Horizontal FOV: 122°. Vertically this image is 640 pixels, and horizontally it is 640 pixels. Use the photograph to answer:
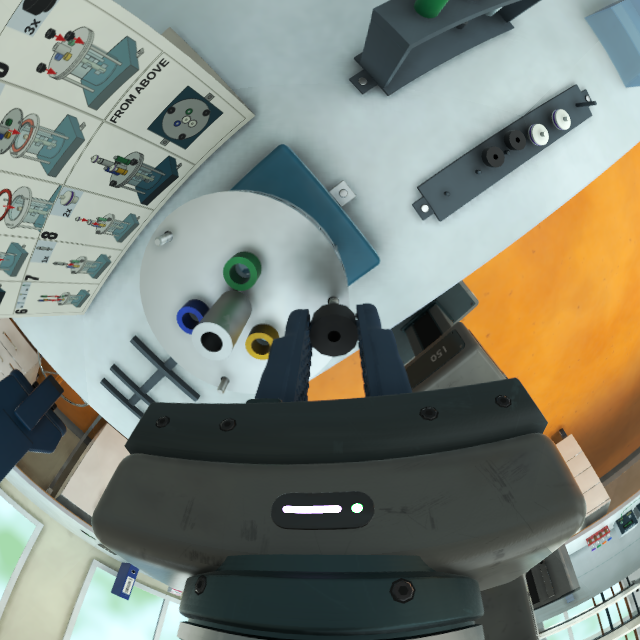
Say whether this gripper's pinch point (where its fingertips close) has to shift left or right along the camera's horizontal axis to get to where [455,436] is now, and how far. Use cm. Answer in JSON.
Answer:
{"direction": "right", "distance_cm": 2.3}

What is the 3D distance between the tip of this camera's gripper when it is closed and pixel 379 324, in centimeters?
3.3

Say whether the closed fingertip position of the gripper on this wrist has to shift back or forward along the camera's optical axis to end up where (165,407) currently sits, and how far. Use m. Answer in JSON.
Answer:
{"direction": "back", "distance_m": 0.085}

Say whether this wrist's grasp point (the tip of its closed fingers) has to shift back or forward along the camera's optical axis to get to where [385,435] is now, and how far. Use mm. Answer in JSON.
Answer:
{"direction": "back", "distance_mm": 100}

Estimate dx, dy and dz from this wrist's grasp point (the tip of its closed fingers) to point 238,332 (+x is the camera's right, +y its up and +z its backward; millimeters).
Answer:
(-53, -6, -1)

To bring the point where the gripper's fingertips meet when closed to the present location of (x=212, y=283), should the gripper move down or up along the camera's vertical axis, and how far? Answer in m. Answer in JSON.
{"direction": "up", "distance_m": 0.025}

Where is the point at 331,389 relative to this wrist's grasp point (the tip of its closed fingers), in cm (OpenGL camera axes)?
(5.5, -37.7, -144.4)

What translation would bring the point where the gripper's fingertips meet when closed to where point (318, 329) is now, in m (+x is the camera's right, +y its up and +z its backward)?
(-0.008, -0.003, 0.015)

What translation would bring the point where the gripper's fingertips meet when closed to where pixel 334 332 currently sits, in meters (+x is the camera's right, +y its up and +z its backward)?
(0.000, -0.005, 0.004)

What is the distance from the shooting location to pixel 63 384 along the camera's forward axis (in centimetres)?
179.2

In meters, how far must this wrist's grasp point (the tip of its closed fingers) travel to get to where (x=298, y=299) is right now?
0.036

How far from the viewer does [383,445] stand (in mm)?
61

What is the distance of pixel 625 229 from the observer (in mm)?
1050

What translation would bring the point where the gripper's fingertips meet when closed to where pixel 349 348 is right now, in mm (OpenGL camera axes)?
(7, -13, 11)

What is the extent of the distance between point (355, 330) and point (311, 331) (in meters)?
0.022

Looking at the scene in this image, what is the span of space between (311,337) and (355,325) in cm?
2.3

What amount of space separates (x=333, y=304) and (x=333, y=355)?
26 mm

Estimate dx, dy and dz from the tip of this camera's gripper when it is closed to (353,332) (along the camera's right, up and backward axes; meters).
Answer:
(0.009, -0.005, 0.015)

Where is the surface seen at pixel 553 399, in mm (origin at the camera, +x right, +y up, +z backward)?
(1646, -560, -1625)

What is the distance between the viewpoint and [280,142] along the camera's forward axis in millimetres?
296
